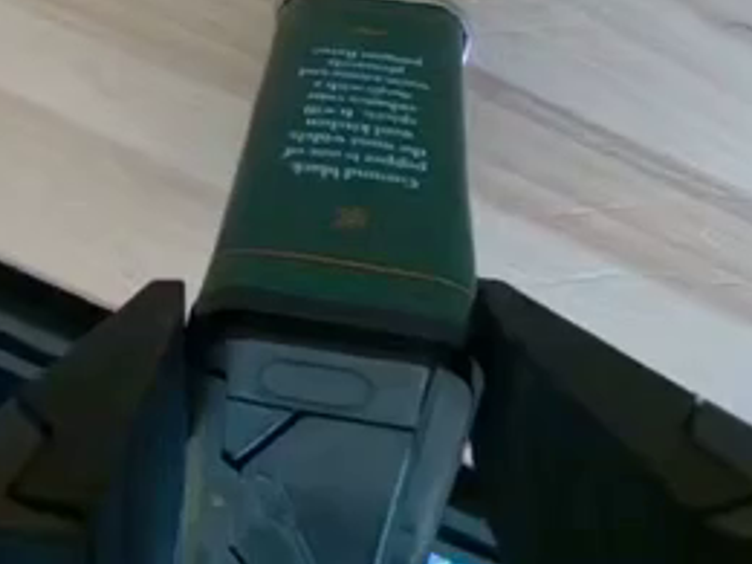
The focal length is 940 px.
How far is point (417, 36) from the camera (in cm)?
14.4
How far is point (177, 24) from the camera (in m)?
0.17
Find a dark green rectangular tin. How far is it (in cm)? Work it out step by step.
Location: (336, 302)
Edges: (198, 309), (466, 326)
Apparent span = √((466 − 198)² + (326 − 309)²) = 269 px
True span ≈ 2.7 cm
Depth = focal length × true span ÷ apparent span = 940 × 2.7 ÷ 269 = 9.4 cm
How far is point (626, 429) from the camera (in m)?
0.07
